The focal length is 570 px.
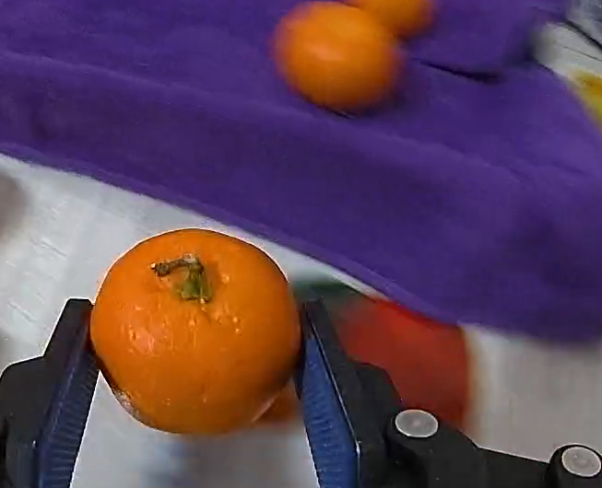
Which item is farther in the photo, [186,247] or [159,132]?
[159,132]

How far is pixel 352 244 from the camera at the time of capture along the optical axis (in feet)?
0.52

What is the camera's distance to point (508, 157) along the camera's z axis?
158 millimetres

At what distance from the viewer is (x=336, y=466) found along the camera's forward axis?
0.272ft

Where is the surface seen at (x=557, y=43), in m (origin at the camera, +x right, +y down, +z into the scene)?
(0.134, -0.095, 0.254)

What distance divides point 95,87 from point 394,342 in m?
0.11

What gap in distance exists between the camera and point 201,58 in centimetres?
20.1

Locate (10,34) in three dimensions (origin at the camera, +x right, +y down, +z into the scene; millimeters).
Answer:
(-116, -84, 196)

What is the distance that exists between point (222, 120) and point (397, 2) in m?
0.10

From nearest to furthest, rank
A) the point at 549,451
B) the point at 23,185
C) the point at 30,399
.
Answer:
the point at 30,399 → the point at 549,451 → the point at 23,185

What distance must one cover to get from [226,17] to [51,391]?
0.588 ft

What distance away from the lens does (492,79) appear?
0.674 feet

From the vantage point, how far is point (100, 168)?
163 millimetres

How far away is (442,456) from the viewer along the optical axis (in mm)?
78

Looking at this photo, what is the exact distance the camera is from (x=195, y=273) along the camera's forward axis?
0.10 metres

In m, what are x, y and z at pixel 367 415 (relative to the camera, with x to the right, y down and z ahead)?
(0.011, 0.027, 0.087)

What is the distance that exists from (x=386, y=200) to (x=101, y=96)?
0.272 feet

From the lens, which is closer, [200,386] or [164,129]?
[200,386]

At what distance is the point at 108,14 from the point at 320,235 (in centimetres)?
13.4

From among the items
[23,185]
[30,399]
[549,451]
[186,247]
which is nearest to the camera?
[30,399]

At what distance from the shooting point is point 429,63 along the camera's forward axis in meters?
0.21

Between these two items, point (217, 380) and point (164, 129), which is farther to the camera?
point (164, 129)

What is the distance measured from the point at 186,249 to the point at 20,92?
86 mm
